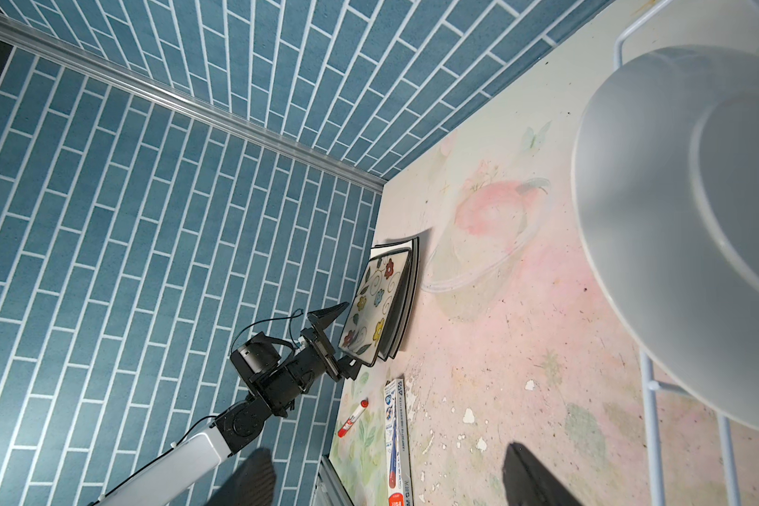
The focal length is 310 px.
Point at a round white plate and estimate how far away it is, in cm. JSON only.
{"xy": [703, 232], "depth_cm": 12.4}
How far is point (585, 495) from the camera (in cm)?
26.3
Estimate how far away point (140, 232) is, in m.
0.712
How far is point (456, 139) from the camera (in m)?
0.590
